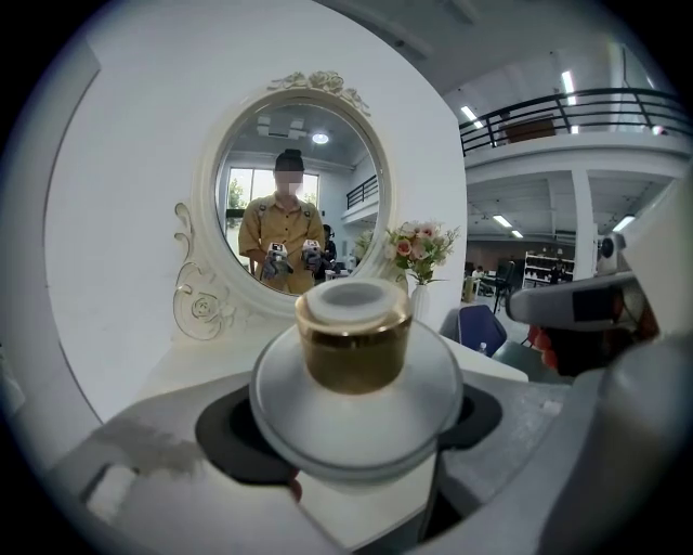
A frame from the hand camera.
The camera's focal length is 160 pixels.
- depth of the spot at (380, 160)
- roughly 42.8 centimeters
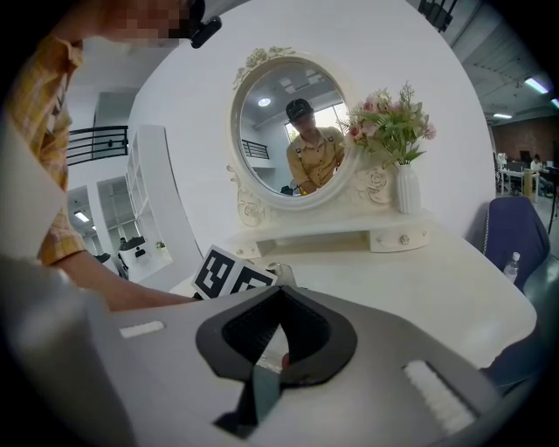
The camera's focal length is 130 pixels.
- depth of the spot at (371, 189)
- roughly 35.6 centimeters
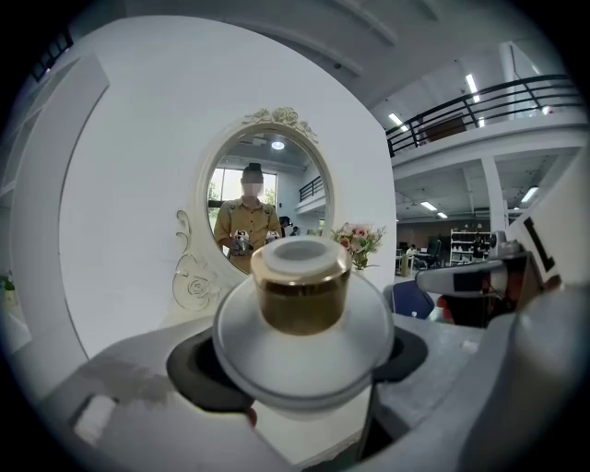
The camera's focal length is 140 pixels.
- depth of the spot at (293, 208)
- roughly 51.7 centimeters
